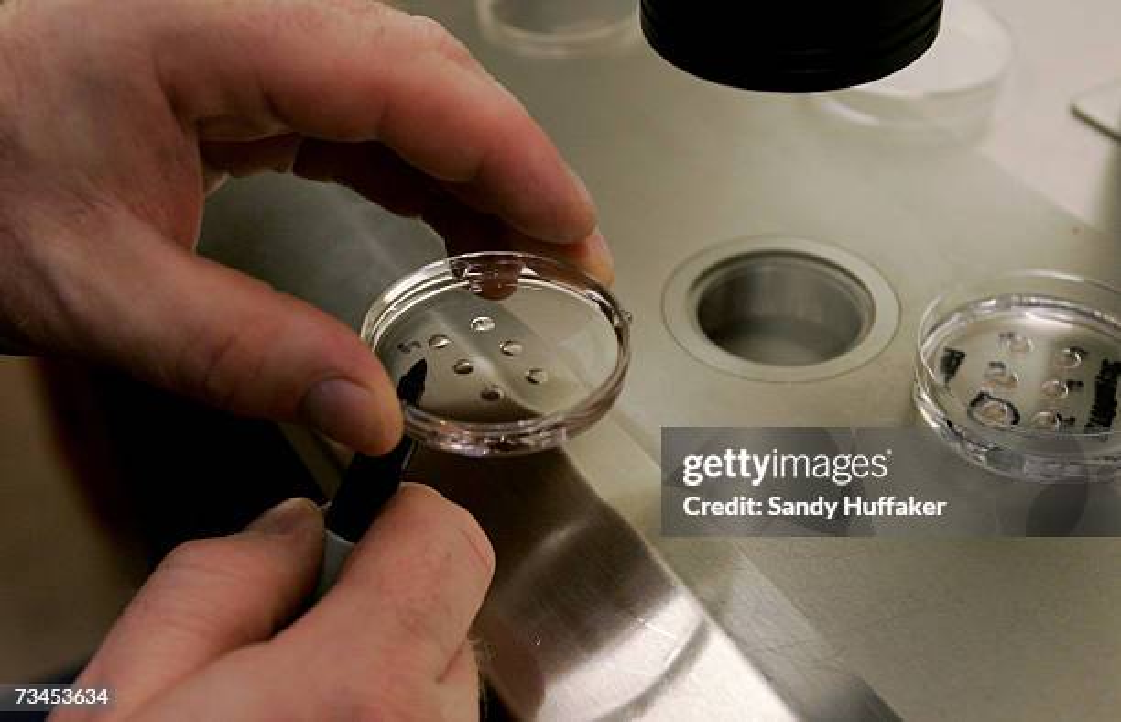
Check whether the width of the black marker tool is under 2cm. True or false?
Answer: true
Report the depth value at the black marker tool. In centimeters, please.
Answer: 39.6cm
